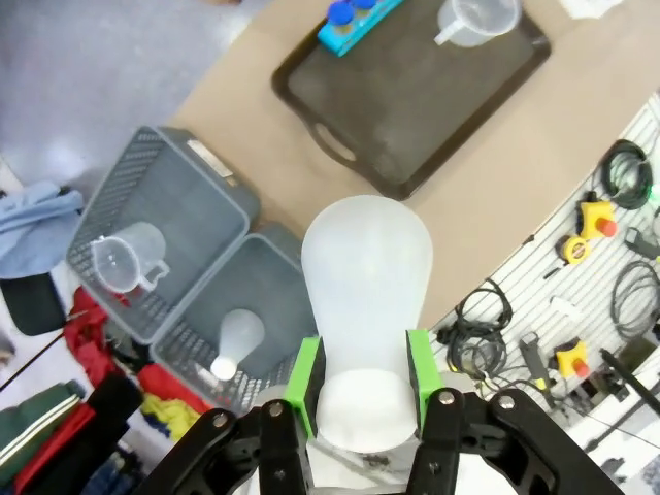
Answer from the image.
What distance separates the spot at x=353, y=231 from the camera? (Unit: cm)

Around 19.2 centimeters.

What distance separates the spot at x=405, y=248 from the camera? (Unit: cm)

Around 18.9 centimeters.

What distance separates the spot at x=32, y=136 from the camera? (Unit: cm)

Around 148.5 centimeters.

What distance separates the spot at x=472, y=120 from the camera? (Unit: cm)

Around 53.8 centimeters.

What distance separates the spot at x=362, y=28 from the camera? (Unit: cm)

Around 47.6 centimeters.

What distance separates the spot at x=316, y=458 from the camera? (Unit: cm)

Around 186.0 centimeters.

